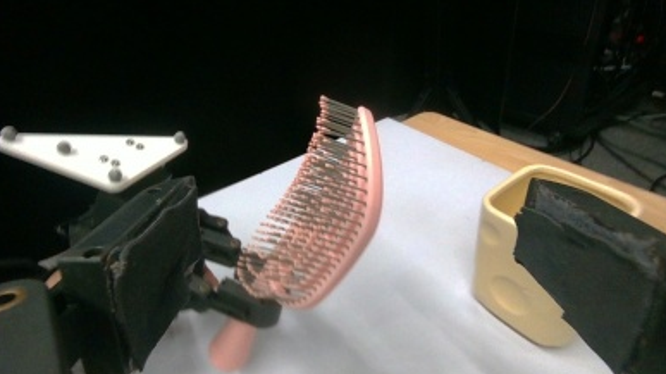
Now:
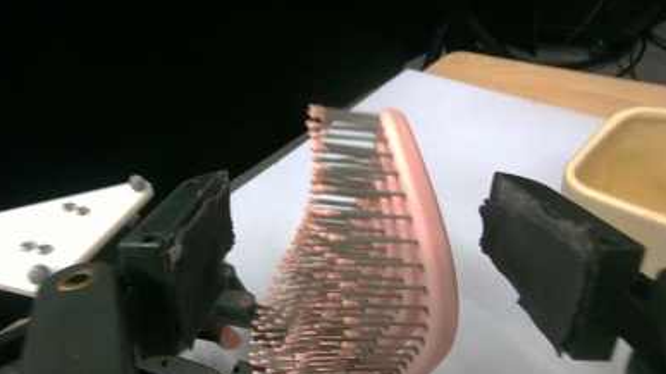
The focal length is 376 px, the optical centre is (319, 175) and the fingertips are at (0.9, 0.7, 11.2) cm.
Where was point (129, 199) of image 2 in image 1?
[171, 147]
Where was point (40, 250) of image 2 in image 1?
[112, 163]
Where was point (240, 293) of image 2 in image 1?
[230, 238]
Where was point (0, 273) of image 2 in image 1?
[87, 171]
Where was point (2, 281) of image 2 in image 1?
[89, 175]
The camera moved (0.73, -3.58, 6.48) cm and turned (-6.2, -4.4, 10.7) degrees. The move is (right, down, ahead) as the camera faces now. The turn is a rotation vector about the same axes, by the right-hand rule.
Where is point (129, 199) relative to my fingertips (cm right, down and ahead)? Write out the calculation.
Same point in image 1: (171, 147)
Lens distortion: small
With the camera's turn undone = (171, 147) rotated by (6.2, 4.4, -10.7) degrees = (196, 132)
Disparity in x = 196 − 129 = 67 px
Pixels from centre = 196 − 319 = -123 px
Depth = (focal length × move right − pixels from centre × move ahead) ÷ disparity = (376 × 0.73 − (-123) × 6.48) ÷ 67 = (274.48 − (-797.04)) ÷ 67 = 1071.52 ÷ 67 = 16.0 cm
Right of the camera = (x − centre x) × depth ÷ focal length = (129 − 319) × 16.0 ÷ 376 = -8.1 cm
Down from the camera = (y − centre y) × depth ÷ focal length = (199 − 175) × 16.0 ÷ 376 = 1.0 cm
From the fingertips = (right, down, depth) − fingertips = (-8.1, 1.0, 16.0) − (0.9, 0.7, 11.2) = (-9.0, 0.3, 4.8) cm
Between the fingers? no
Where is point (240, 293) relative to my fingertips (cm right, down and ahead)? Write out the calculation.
Same point in image 1: (230, 238)
Lens distortion: small
With the camera's turn undone = (230, 238) rotated by (6.2, 4.4, -10.7) degrees = (270, 209)
Disparity in y = 209 − 293 = -84 px
Pixels from centre = 209 − 175 = 34 px
Depth = (focal length × move down − pixels from centre × move ahead) ÷ disparity = (376 × (-3.58) − 34 × 6.48) ÷ (-84) = (-1346.08 − 220.32) ÷ (-84) = -1566.4 ÷ (-84) = 18.6 cm
Right of the camera = (x − centre x) × depth ÷ focal length = (240 − 319) × 18.6 ÷ 376 = -3.9 cm
Down from the camera = (y − centre y) × depth ÷ focal length = (293 − 175) × 18.6 ÷ 376 = 5.8 cm
From the fingertips = (right, down, depth) − fingertips = (-3.9, 5.8, 18.6) − (0.9, 0.7, 11.2) = (-4.8, 5.1, 7.4) cm
Between the fingers? no
